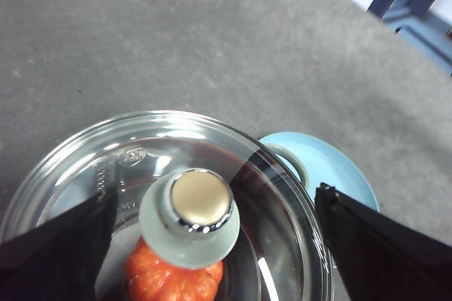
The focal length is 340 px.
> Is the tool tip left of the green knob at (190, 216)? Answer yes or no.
no
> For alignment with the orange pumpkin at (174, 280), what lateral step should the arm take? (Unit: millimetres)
left 32mm
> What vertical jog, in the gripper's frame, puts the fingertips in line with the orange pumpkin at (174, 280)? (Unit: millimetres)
down 120mm
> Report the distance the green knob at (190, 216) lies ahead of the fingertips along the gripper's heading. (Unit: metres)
about 0.061m
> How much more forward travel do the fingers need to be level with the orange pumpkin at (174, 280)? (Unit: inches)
about 3.1in
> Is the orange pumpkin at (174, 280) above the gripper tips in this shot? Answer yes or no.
no
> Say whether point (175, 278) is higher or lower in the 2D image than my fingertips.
lower
